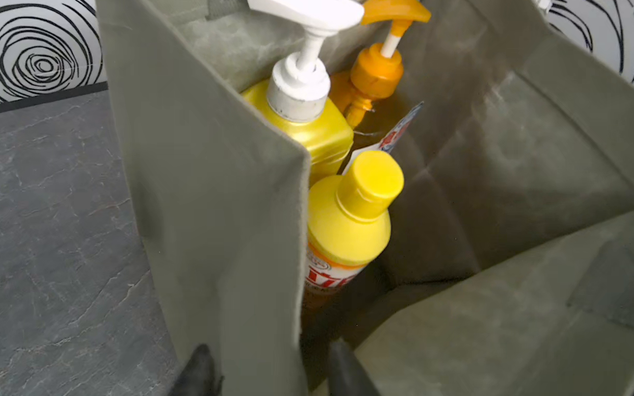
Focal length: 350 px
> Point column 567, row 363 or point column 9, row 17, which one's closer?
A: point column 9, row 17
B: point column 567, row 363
B: point column 567, row 363
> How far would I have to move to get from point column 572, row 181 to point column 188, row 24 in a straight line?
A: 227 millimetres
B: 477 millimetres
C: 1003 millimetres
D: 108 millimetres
A: 227 millimetres
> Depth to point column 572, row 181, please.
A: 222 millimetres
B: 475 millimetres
A: 222 millimetres
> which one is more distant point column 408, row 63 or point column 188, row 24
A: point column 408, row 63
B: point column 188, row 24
A: point column 408, row 63
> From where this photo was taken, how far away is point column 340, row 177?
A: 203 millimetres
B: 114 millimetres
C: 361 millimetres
A: 203 millimetres
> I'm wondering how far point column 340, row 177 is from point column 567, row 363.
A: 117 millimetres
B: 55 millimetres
A: 117 millimetres
